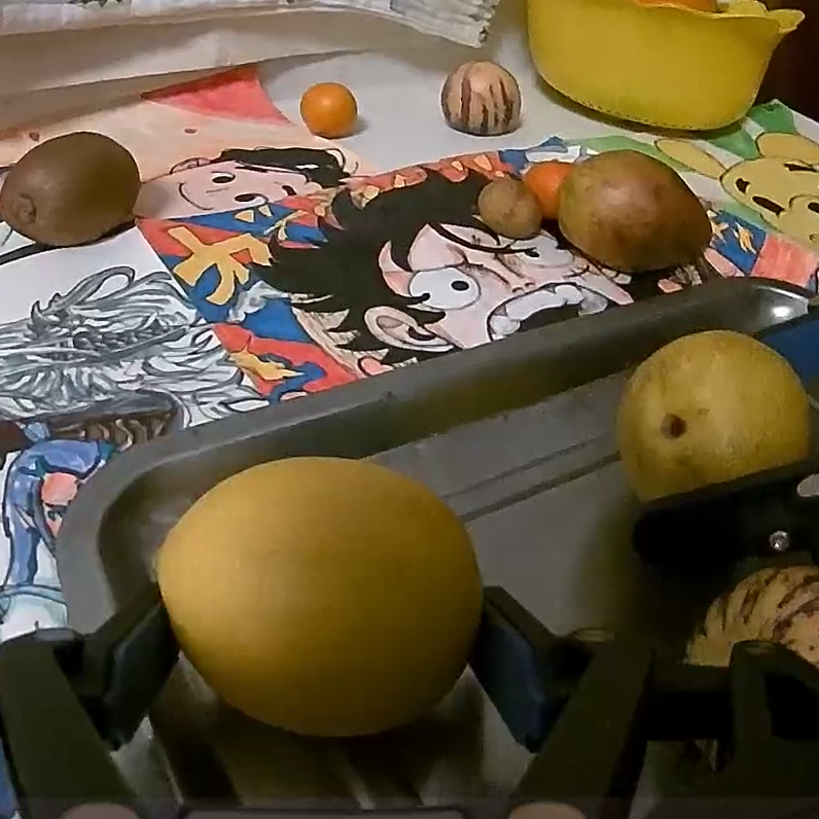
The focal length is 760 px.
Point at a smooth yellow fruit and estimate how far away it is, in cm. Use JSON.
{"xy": [318, 586], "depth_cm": 12.3}
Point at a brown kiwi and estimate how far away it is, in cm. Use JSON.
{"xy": [72, 187], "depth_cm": 30.2}
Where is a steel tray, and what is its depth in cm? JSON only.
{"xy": [507, 429], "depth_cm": 23.2}
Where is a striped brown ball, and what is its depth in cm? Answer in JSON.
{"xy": [478, 95], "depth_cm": 42.1}
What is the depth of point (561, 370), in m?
0.25
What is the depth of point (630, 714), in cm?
7.8
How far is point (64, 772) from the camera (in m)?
0.07
